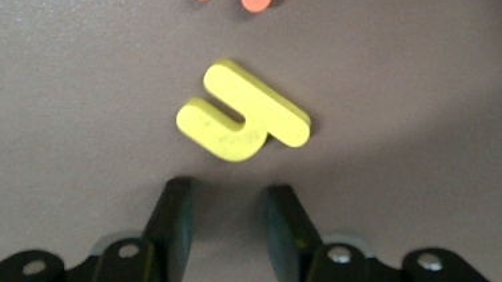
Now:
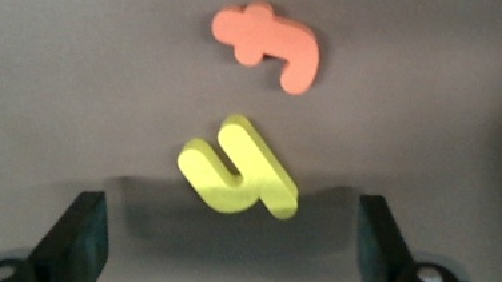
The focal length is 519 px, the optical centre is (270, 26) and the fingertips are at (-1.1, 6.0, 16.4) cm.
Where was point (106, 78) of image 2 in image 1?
[87, 67]
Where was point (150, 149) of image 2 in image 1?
[153, 124]
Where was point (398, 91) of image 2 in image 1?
out of view
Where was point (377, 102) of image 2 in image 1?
out of view
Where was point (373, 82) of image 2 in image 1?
out of view
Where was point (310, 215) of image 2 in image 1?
[330, 137]
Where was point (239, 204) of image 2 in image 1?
[252, 147]
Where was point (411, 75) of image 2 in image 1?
out of view
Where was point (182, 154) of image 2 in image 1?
[178, 114]
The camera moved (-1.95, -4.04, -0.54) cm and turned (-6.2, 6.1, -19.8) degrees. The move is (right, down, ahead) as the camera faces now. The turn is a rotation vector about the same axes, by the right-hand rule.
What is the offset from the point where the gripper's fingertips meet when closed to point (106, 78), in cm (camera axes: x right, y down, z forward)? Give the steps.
Same point in image 1: (87, 67)
Lens distortion: small
With the camera's turn undone = (87, 67) rotated by (6.2, -6.1, 19.8) degrees = (29, -65)
Parallax in y = -65 - 78 = -143 px
Pixels from centre = -65 - 26 = -91 px
Depth = (focal length * move down - pixels from centre * move ahead) / parallax = (519 * (-4.04) - (-91) * (-0.54)) / (-143) = (-2096.76 - 49.14) / (-143) = -2145.9 / (-143) = 15.0 cm
Right of the camera = (x - centre x) * depth / focal length = (106 - 270) * 15.0 / 519 = -4.7 cm
Down from the camera = (y - centre y) * depth / focal length = (78 - 26) * 15.0 / 519 = 1.5 cm
From the fingertips = (right, down, depth) - fingertips = (-4.7, 1.5, 15.0) - (-1.1, 6.0, 16.4) = (-3.6, -4.5, -1.4) cm
Is that point where the fingertips would close? no
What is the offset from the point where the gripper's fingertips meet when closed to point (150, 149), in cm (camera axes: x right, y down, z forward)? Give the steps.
Same point in image 1: (153, 124)
Lens distortion: small
With the camera's turn undone = (153, 124) rotated by (6.2, -6.1, 19.8) degrees = (78, 14)
Parallax in y = 14 - 149 = -135 px
Pixels from centre = 14 - 26 = -12 px
Depth = (focal length * move down - pixels from centre * move ahead) / parallax = (519 * (-4.04) - (-12) * (-0.54)) / (-135) = (-2096.76 - 6.48) / (-135) = -2103.24 / (-135) = 15.6 cm
Right of the camera = (x - centre x) * depth / focal length = (150 - 270) * 15.6 / 519 = -3.6 cm
Down from the camera = (y - centre y) * depth / focal length = (149 - 26) * 15.6 / 519 = 3.7 cm
From the fingertips = (right, down, depth) - fingertips = (-3.6, 3.7, 15.6) - (-1.1, 6.0, 16.4) = (-2.5, -2.3, -0.8) cm
Is that point where the fingertips would close? no
